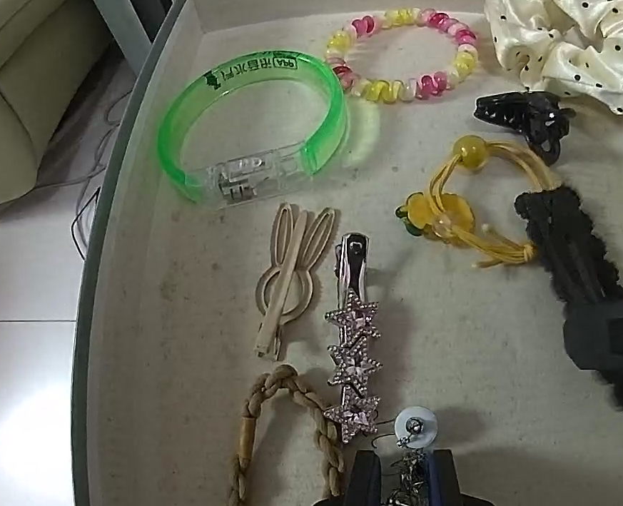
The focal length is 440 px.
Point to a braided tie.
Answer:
(273, 456)

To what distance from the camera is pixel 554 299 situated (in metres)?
0.131

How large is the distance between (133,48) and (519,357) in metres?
1.040

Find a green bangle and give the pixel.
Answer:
(251, 126)

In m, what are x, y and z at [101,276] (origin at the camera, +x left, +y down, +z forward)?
(0.069, 0.004, 0.132)

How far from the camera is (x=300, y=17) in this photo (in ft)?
0.699

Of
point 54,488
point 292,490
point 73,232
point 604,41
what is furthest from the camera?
point 73,232

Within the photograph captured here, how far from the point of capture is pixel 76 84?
910 millimetres

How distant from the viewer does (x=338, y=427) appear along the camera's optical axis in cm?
12.3

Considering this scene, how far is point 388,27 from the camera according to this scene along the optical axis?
7.80 inches

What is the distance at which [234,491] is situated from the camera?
0.389 feet

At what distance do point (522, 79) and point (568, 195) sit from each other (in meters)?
0.070

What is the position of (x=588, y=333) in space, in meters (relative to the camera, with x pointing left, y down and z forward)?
(-0.074, 0.019, 0.100)

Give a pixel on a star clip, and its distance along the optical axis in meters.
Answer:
(357, 349), 0.129 meters

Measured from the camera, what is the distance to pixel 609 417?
111 millimetres

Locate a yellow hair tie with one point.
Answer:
[472, 205]

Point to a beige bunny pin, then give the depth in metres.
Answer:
[290, 275], 0.146 metres

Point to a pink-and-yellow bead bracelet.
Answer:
[407, 56]

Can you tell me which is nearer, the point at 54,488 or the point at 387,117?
the point at 387,117

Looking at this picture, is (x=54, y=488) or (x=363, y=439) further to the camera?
(x=54, y=488)

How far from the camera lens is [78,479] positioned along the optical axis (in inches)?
4.06

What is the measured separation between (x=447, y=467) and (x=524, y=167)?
0.114 meters

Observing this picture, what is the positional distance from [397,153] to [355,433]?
0.102 metres
